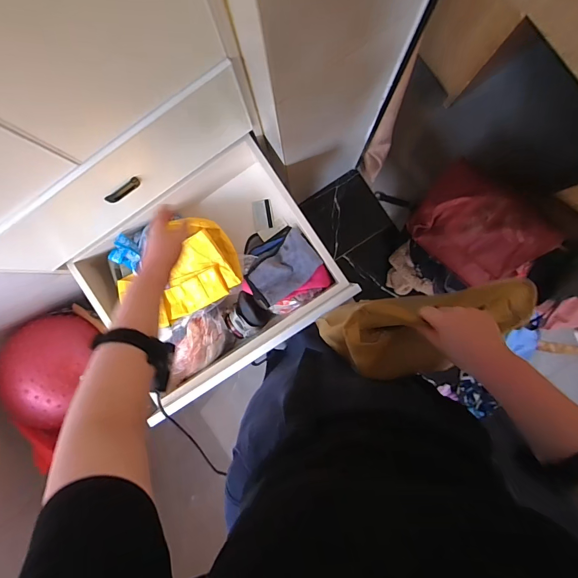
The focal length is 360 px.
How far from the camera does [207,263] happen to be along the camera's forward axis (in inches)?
35.78

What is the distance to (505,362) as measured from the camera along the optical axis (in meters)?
0.468

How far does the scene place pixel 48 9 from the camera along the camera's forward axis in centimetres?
44.0

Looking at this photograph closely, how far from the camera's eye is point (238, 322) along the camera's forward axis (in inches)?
39.80

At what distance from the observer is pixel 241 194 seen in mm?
1092

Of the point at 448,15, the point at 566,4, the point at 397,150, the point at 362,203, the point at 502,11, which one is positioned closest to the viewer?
the point at 566,4

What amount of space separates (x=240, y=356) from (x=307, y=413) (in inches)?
16.41

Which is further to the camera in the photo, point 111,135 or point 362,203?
point 362,203

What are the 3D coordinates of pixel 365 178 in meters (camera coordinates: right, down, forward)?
(0.299, -0.440, 1.439)

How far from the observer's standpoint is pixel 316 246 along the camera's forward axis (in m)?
0.925

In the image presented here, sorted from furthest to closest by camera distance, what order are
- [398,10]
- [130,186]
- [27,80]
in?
[130,186], [398,10], [27,80]

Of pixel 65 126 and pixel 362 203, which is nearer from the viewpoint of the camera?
pixel 65 126

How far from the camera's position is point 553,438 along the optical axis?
430 millimetres

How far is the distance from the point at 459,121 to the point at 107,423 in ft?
5.231

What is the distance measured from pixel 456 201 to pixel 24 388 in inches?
54.10

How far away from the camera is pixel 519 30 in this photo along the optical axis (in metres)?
1.172

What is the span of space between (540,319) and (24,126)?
134.8 centimetres

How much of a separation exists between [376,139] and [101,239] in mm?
917

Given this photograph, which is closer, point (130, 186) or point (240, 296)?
point (130, 186)

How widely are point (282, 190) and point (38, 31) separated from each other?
546 millimetres

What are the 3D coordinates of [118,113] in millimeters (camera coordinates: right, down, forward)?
(-271, -279, 554)

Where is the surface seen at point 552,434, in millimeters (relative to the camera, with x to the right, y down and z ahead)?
(297, 164, 430)

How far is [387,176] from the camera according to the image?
1.731 metres
